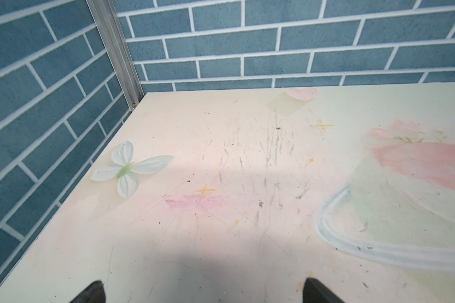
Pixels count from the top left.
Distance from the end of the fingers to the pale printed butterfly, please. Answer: 23.3 centimetres
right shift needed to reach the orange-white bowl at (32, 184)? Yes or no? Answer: No orange-white bowl in view
